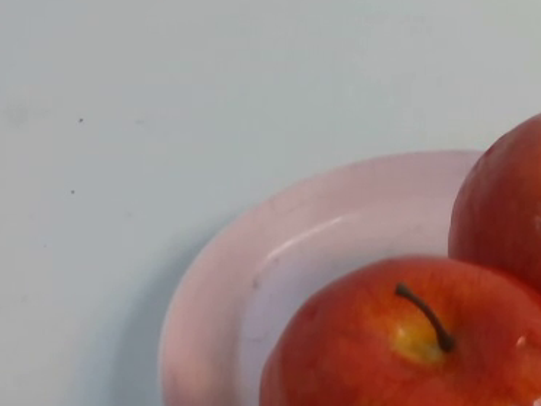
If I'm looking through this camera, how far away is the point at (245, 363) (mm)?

~274 mm

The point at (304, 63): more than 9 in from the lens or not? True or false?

true

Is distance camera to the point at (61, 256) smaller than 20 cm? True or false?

false

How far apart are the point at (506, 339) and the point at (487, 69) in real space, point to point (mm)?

~247 mm

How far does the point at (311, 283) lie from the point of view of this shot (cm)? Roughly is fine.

~30 cm

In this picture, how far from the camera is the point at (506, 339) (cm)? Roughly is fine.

~18 cm

